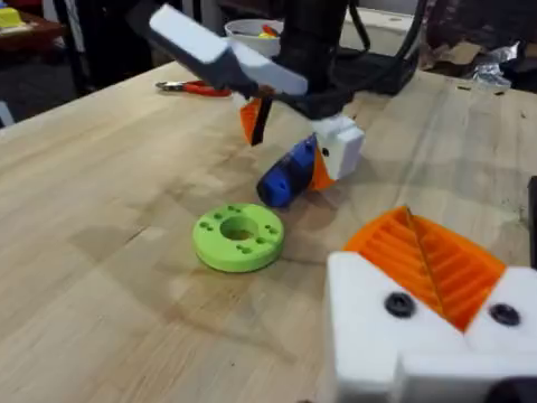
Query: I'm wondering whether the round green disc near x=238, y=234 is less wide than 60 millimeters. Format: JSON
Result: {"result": false}
